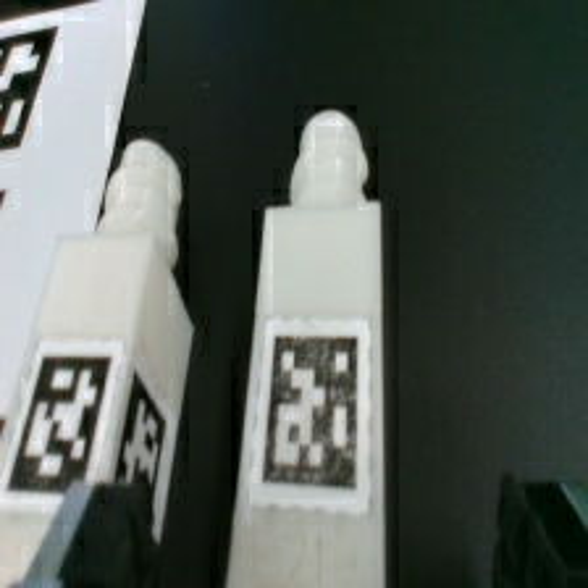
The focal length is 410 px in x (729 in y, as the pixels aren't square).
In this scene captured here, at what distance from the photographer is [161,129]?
172 millimetres

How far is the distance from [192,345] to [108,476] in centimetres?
4.4

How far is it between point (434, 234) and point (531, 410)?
0.133 ft

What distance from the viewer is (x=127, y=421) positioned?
10.1 cm

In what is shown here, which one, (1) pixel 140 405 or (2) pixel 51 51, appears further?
(2) pixel 51 51

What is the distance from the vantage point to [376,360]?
90 millimetres

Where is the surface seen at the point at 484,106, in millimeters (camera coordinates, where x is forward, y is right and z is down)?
(149, 66, -37)

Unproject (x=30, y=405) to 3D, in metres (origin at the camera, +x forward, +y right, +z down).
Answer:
(0.102, -0.066, 0.016)

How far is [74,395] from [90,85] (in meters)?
0.12

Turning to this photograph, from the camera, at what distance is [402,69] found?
0.16 meters

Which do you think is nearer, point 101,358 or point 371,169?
point 101,358

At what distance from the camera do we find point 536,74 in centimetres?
15.0

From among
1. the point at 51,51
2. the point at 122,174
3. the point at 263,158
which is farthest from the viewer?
the point at 51,51

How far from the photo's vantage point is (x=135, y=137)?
17.3 centimetres

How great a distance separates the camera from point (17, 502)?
0.306ft

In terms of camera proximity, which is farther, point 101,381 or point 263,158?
point 263,158

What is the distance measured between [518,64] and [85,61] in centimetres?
18.6

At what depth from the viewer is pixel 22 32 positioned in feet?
0.69

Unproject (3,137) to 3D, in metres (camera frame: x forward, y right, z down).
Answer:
(0.185, -0.132, -0.038)

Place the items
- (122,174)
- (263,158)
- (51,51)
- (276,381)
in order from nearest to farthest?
(276,381)
(122,174)
(263,158)
(51,51)

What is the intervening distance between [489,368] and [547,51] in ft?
0.27

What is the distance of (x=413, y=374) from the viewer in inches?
4.73

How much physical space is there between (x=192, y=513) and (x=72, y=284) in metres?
0.05
